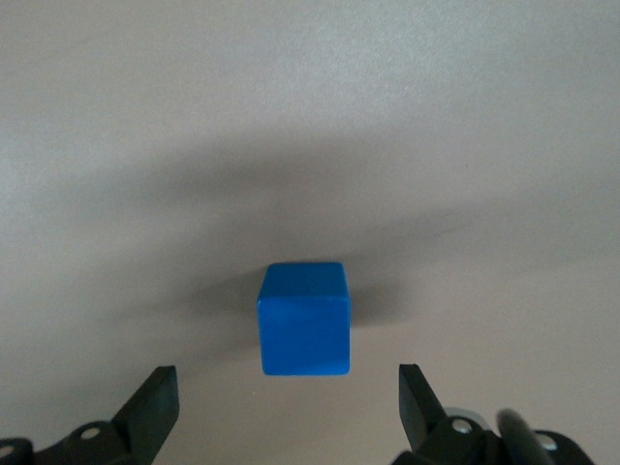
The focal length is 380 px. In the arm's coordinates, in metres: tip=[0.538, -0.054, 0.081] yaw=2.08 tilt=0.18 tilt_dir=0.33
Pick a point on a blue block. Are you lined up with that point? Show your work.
Blue block: pixel (304, 319)
Spot straight below the gripper: (293, 325)
Error right in the picture ~ 0.006 m
Error up in the picture ~ 0.003 m
Picture right, in the arm's axes = (cos(yaw), sin(yaw)) = (cos(2.08), sin(2.08)) = (-0.487, 0.873)
Picture up, in the arm's axes = (-sin(yaw), cos(yaw)) = (-0.873, -0.487)
Move = error right * picture right + error up * picture up = 0.006 * (-0.487, 0.873) + 0.003 * (-0.873, -0.487) = (-0.006, 0.004) m
Target = tip + move = (0.538, -0.054) + (-0.006, 0.004) = (0.532, -0.050) m
Distance to move = sqrt((-0.006)**2 + 0.004**2) = 0.007 m
Lined up (within 0.02 m)? 0.007 < 0.02, so yes
